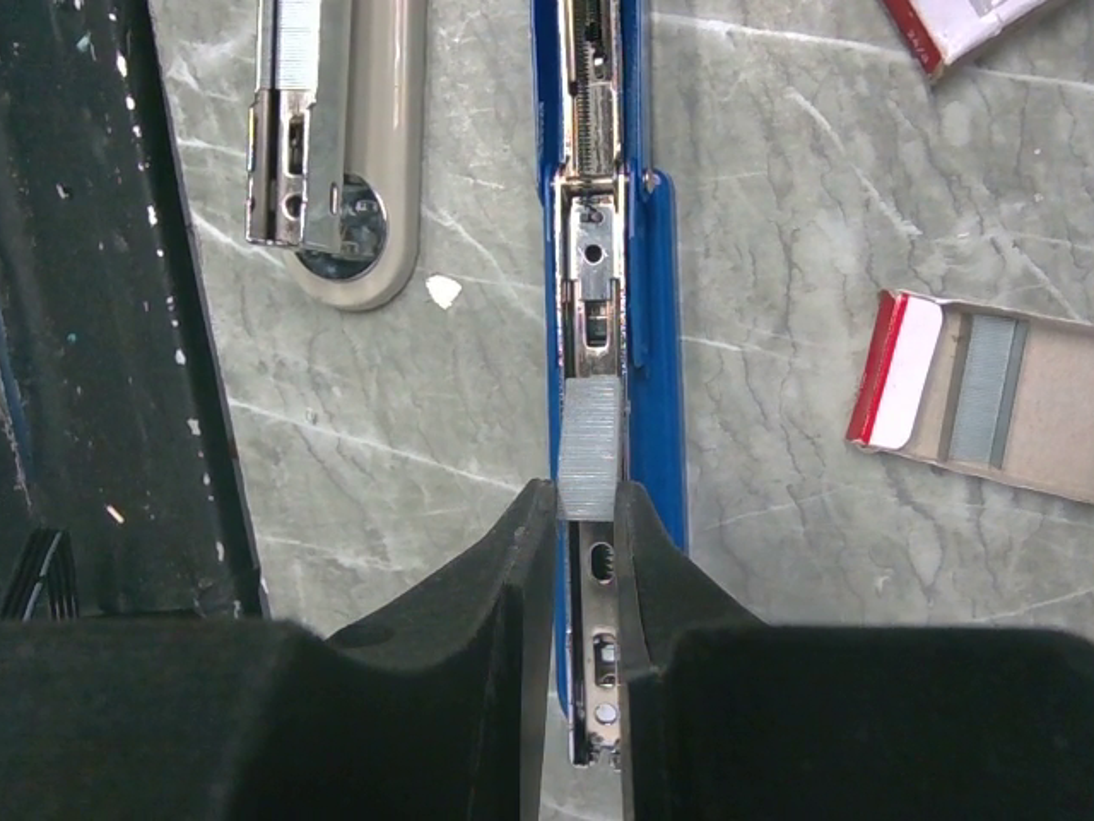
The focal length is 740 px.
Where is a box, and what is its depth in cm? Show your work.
Pixel: (1040, 402)
Edge pixels: (1015, 484), (1054, 319)
Size in the image = √((1054 - 1015)² + (484 - 319)²) = 170 px
True size ≈ 4.0 cm
Depth = focal length · true size / size in the image = 740 · 4.0 / 170 = 17.4 cm
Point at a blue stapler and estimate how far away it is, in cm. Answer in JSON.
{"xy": [612, 317], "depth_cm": 16.7}
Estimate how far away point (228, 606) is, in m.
0.224
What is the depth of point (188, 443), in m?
0.219
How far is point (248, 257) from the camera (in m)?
0.209
